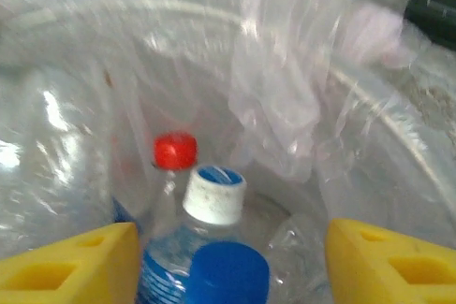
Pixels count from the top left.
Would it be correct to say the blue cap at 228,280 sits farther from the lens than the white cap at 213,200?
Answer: no
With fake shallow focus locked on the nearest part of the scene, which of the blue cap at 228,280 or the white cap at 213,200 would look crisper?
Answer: the blue cap
